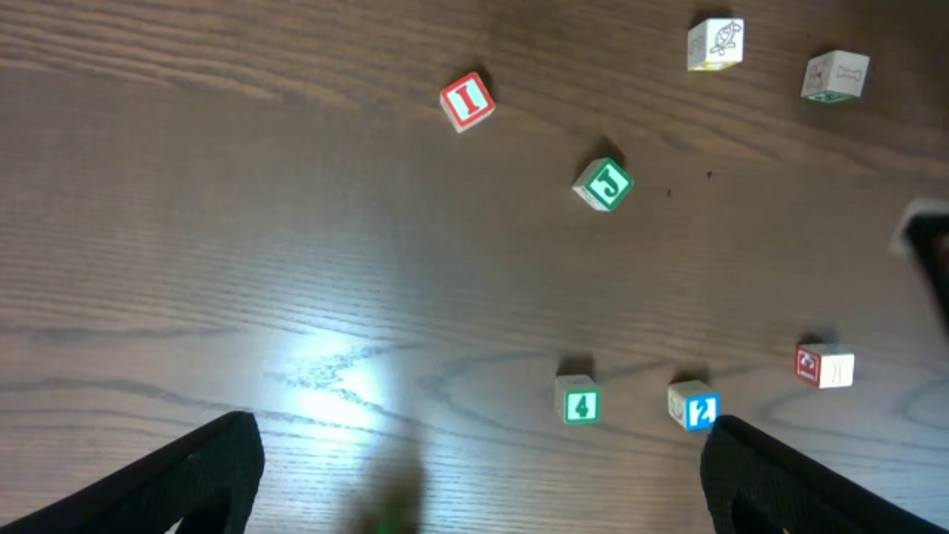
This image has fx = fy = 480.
- If the photo were mistakenly rotated 180 degrees and then flipped top-to-bottom, which side of centre would the blue-faced cube seen at (693, 399) be on, left or right?
(a) left
(b) right
- (a) left
- Should a rope on the block seen at (716, 37) be pulled rightwards to centre it in the frame?
(a) no
(b) yes
- (a) no
- With y measured downward from the top of the image, whose center has the lower y number, the block seen at (716, 37) or the blue-faced cube seen at (693, 399)?
(a) the block
(b) the blue-faced cube
- (a) the block
- If you ran np.flipud on the photo, which side would the blue-faced cube seen at (693, 399) appear on, right or left?
(a) left
(b) right
- (b) right
- Camera's-eye view: which sideways move, right or left, would risk hitting the block seen at (716, 37)?
(a) left
(b) right
- (b) right
